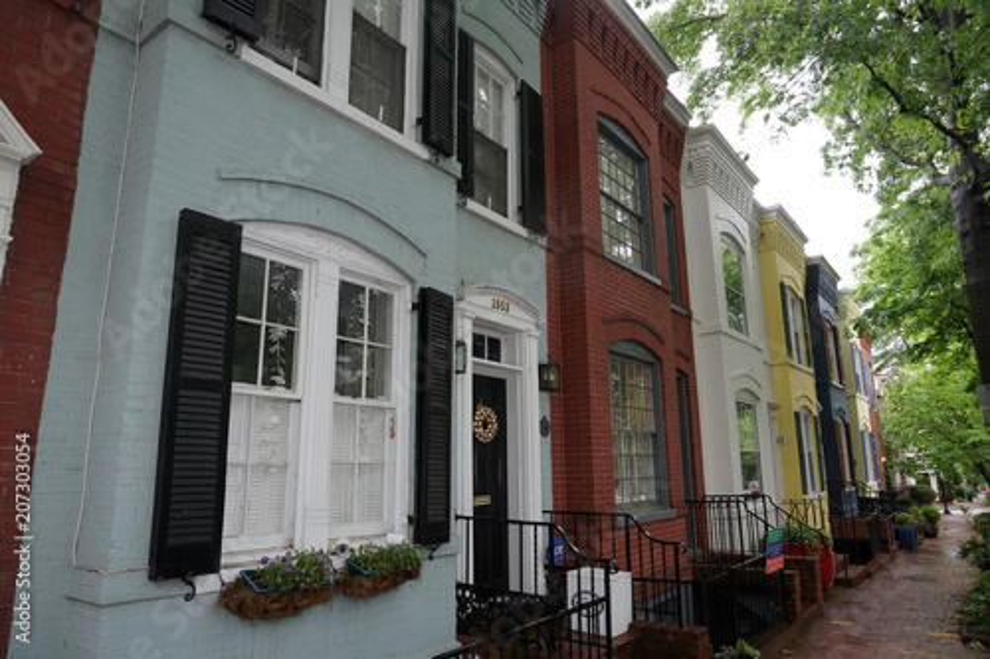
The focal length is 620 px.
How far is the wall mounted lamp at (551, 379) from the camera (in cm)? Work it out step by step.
Endpoints: (549, 362), (549, 392)
True size: about 34.5 cm
Size in the image = 392 - 362 = 30 px
Distance from the camera = focal length * true size / size in the image = 620 * 34.5 / 30 = 713.0 cm
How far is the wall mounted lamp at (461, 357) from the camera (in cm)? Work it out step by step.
Endpoints: (461, 339), (460, 375)
True size: about 33.7 cm
Size in the image = sqrt((461 - 460)^2 + (375 - 339)^2) = 36 px
Distance from the camera = focal length * true size / size in the image = 620 * 33.7 / 36 = 580.4 cm
